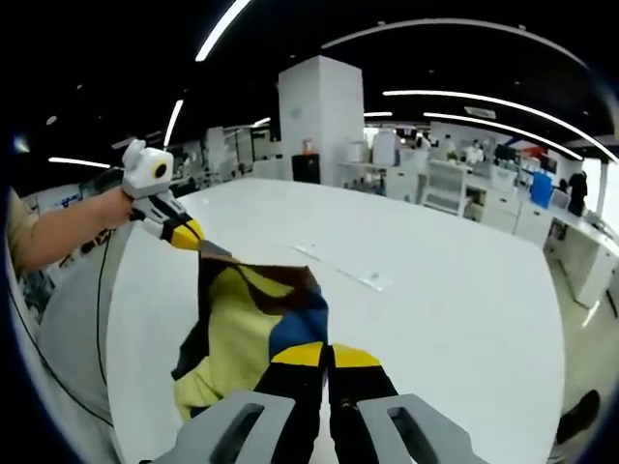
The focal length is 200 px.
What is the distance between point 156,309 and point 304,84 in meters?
3.444

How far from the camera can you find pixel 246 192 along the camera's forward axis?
1.245 meters

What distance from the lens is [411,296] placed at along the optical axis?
1.174ft

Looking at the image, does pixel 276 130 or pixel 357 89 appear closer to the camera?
pixel 357 89

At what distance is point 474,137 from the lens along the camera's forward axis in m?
3.630

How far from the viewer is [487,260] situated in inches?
16.82

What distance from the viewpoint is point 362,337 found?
288mm

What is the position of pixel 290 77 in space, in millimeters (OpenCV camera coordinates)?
(-495, -2876, 2567)

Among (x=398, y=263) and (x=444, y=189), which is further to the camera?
(x=444, y=189)

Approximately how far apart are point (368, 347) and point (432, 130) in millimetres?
6136

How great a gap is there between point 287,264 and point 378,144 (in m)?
2.289

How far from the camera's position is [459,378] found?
0.192 meters

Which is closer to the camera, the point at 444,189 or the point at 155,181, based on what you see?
the point at 155,181

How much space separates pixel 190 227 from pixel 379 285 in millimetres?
352

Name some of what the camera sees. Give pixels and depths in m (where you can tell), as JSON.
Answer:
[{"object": "cloth", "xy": [247, 324]}, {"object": "white pillar", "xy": [319, 121], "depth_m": 2.553}]

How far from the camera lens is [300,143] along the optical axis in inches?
116.74

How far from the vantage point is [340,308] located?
34.7 centimetres

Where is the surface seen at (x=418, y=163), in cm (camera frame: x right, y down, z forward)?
(105.0, -89.2, 188.0)
